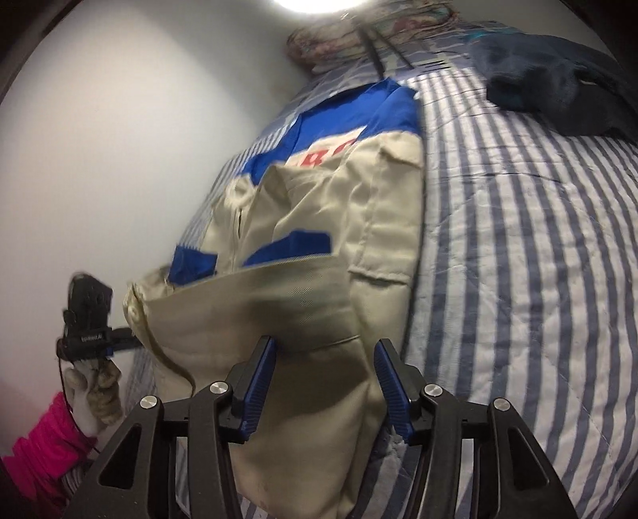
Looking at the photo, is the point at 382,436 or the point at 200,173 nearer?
the point at 382,436

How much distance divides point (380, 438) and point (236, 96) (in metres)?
0.879

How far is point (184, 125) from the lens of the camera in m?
0.505

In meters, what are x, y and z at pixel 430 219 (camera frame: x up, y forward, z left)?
(0.041, 0.173, -0.084)

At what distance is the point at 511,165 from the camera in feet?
0.490

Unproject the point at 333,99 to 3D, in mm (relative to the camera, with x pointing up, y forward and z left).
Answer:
(344, 399, -24)

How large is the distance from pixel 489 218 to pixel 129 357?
642mm

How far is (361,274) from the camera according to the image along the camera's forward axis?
17.0cm

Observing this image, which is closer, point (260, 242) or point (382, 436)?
point (382, 436)

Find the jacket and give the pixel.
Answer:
[326,240]

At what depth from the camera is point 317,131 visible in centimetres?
36.4

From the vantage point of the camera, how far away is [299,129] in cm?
41.2

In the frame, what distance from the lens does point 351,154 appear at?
23.3cm

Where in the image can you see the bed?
(538, 240)

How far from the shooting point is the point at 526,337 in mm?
97

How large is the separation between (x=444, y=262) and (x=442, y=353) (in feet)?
0.203

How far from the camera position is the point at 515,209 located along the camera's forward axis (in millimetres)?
133

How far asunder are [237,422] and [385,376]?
6.0 cm

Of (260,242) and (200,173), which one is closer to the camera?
(260,242)
